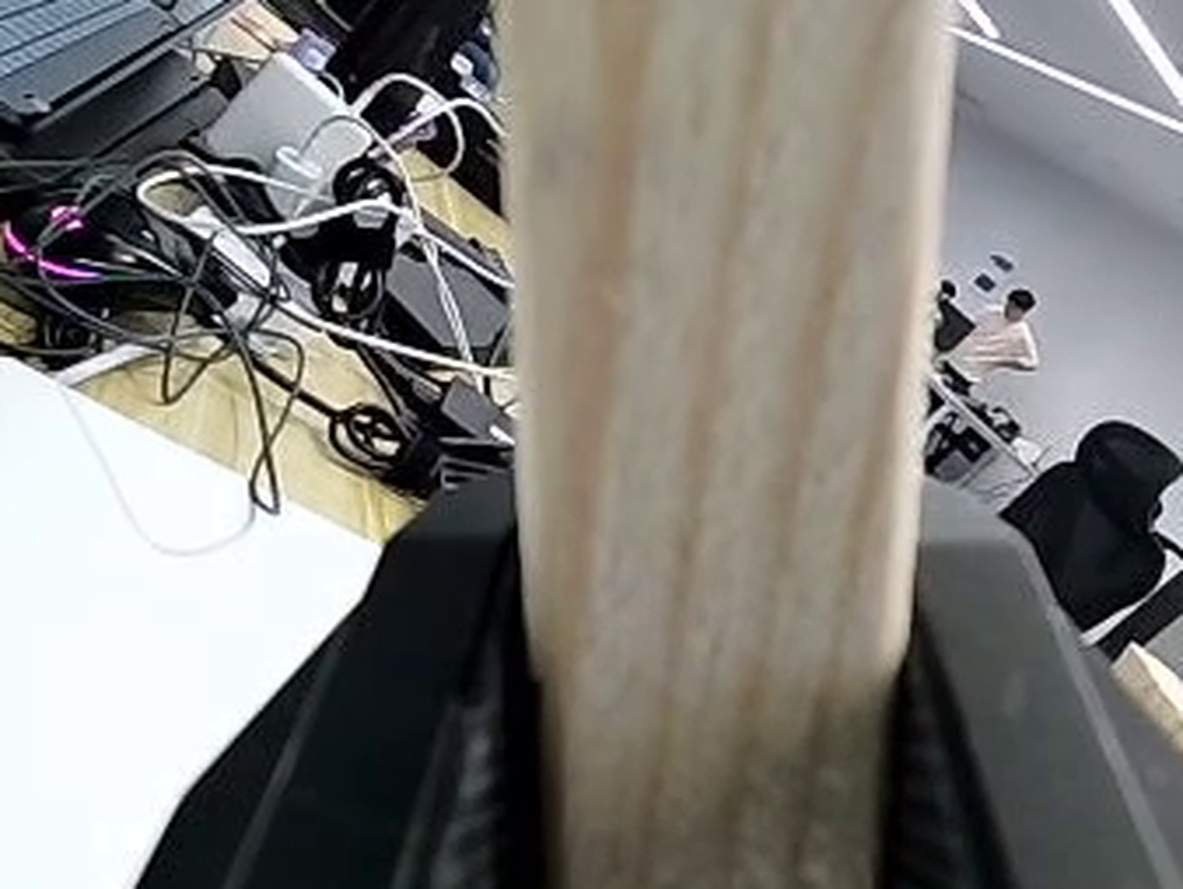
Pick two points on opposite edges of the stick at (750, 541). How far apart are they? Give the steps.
Actual size ≈ 2.4 cm
Opposite edges: (521, 527), (913, 551)
Size in the image = √((913 - 521)² + (551 - 527)²) = 393 px
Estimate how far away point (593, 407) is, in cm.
6.3
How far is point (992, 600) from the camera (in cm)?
7.0
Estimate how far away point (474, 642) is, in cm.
6.7
